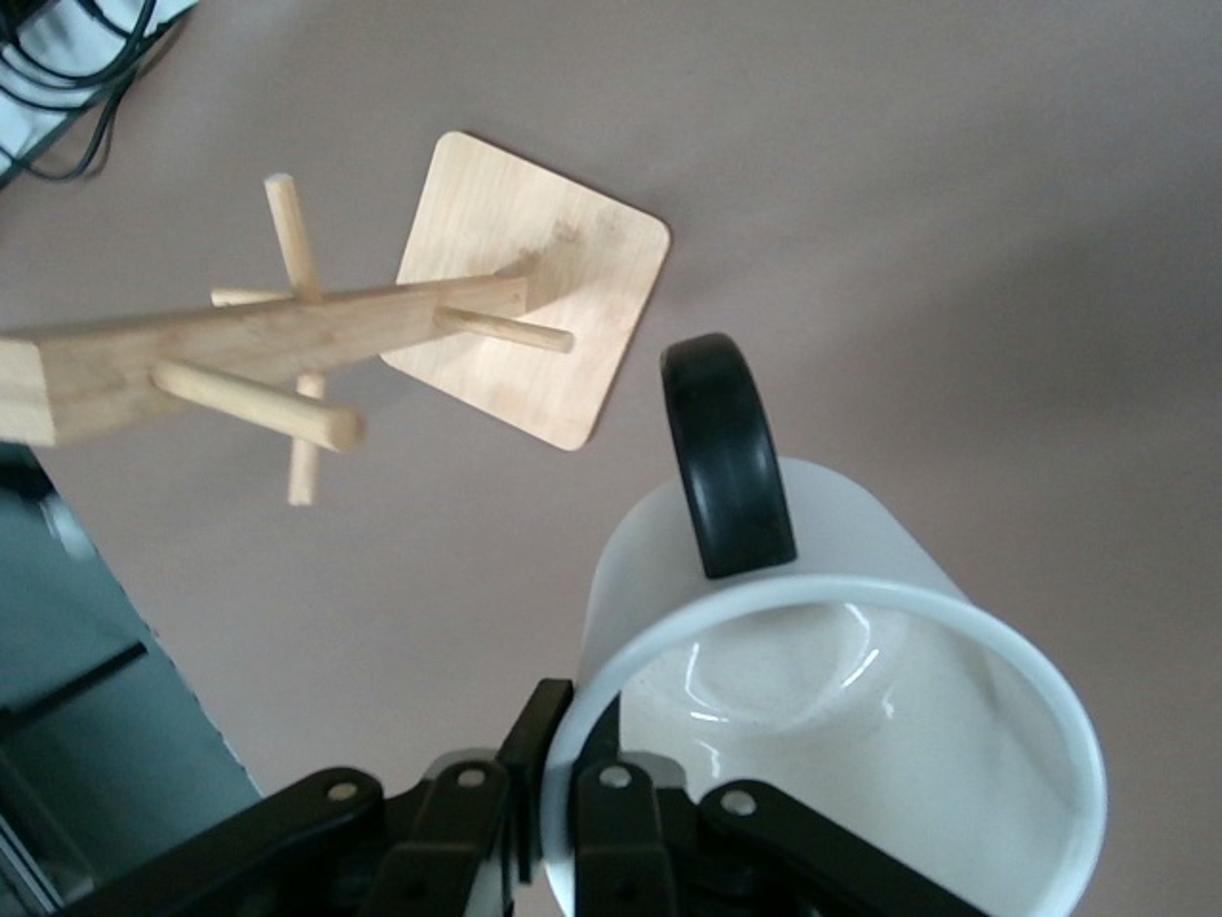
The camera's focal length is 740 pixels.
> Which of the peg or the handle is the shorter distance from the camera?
The handle.
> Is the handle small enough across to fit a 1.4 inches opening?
Yes.
